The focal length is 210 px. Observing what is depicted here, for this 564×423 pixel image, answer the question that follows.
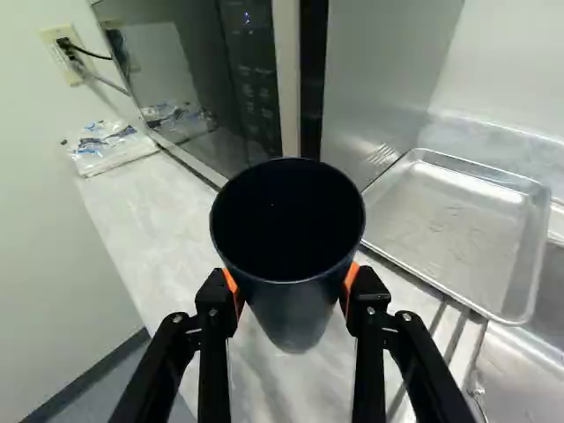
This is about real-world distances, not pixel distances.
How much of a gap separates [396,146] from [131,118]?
69.8 centimetres

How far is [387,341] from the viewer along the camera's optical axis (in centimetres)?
11.3

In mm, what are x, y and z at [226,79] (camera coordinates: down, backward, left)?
(-138, -202, 63)

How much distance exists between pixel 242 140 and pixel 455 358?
32.5 cm

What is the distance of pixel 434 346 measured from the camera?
0.10 meters

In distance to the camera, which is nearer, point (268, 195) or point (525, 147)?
point (268, 195)

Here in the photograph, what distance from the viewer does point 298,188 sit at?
152 mm

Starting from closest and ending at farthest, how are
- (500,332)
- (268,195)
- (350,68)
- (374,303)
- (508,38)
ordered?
1. (374,303)
2. (268,195)
3. (350,68)
4. (500,332)
5. (508,38)

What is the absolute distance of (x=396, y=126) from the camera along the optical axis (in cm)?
32.8

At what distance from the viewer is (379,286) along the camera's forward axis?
12.2cm

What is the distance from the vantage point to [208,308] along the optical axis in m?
0.12

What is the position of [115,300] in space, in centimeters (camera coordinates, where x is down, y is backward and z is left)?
(31.8, -84.6, 71.6)

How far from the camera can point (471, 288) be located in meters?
0.25

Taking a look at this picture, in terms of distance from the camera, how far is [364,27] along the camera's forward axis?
16.4 cm

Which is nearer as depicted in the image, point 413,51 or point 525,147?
point 413,51

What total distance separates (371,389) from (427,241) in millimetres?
286

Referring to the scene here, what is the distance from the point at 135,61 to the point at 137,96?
0.11m

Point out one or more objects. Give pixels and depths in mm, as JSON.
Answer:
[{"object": "packet", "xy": [110, 144], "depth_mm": 503}, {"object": "dark cup", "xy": [294, 303], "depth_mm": 106}, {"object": "tray", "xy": [458, 206], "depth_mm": 361}]
